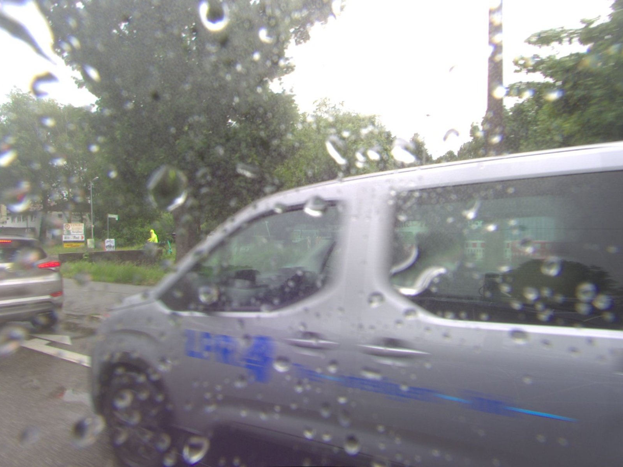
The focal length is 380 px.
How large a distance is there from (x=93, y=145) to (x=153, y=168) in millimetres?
1861

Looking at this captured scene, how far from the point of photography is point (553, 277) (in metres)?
1.61

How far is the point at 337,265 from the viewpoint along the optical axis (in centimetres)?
183

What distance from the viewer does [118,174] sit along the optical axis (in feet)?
38.7

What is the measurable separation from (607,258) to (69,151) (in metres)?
55.1

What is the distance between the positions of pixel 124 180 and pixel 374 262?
11.9m

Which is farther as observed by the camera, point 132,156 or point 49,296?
point 132,156

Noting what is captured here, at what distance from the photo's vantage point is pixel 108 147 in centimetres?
1063

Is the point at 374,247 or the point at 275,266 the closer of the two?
the point at 374,247

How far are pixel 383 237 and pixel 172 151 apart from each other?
33.2 ft

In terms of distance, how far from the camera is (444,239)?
57.1 inches

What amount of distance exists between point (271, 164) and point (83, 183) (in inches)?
1878

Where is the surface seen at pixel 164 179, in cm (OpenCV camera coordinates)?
(-433, -154, 1132)

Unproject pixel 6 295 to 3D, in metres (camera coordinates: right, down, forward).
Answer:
(-4.60, 0.91, 5.70)

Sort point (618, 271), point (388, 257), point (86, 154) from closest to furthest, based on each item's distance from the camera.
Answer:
point (618, 271), point (388, 257), point (86, 154)

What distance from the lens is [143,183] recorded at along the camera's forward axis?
11666 millimetres

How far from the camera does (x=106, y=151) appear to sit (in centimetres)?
1155

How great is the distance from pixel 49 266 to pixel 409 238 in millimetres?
6652

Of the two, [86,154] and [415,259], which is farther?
[86,154]

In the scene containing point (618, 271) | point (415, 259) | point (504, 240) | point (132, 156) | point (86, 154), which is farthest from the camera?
point (86, 154)

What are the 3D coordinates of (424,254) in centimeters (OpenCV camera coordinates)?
(45, 8, 152)

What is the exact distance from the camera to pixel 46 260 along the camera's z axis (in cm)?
619

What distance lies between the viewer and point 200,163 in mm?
10266
